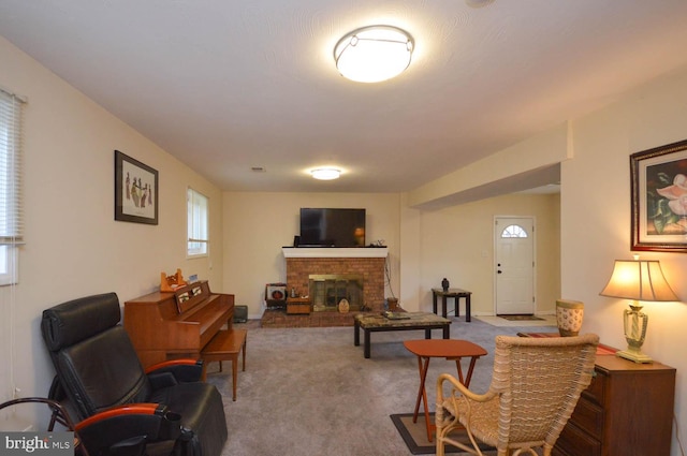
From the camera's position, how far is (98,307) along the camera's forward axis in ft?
7.27

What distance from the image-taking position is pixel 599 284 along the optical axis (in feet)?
8.27

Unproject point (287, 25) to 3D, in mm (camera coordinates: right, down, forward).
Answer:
(-252, -907, 1536)

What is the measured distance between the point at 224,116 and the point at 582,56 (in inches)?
91.6

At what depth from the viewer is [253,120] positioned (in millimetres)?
2742

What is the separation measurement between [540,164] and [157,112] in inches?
126

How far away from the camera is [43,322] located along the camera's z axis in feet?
6.12

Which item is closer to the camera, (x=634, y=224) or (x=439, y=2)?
(x=439, y=2)

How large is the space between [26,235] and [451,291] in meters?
6.21

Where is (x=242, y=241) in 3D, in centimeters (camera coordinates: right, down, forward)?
(-197, 27, 667)

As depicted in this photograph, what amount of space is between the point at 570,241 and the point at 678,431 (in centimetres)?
133

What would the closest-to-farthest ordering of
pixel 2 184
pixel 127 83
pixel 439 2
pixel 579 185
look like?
pixel 439 2 < pixel 2 184 < pixel 127 83 < pixel 579 185

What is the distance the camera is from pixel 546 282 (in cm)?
700

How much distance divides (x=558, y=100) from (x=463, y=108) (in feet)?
2.03

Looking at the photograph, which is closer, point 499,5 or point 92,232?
point 499,5

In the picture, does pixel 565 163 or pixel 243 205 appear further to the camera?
pixel 243 205

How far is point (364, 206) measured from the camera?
6898 millimetres

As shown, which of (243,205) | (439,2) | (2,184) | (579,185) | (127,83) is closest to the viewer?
(439,2)

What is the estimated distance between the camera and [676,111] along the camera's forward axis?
2018 millimetres

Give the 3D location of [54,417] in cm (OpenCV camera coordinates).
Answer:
(-144, 95, 172)

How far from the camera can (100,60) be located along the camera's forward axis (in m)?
1.85

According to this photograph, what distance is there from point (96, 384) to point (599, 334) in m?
3.35

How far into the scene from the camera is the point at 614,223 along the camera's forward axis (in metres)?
2.41
